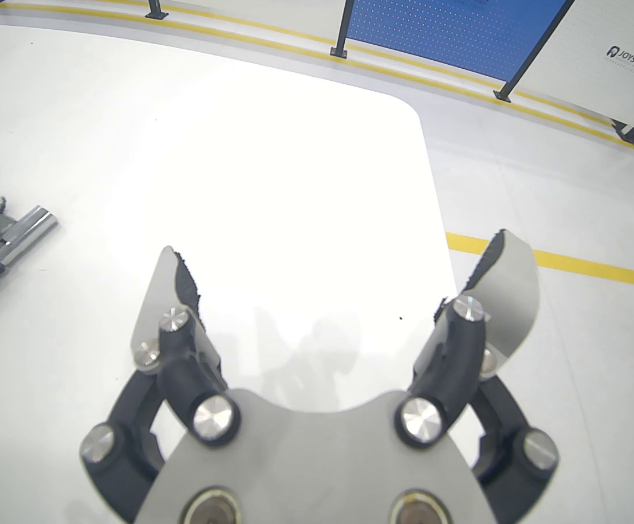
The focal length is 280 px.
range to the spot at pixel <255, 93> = 0.35 m
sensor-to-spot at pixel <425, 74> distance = 2.03 m
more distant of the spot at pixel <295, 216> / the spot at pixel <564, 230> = the spot at pixel <564, 230>
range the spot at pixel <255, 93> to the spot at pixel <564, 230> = 1.83 m
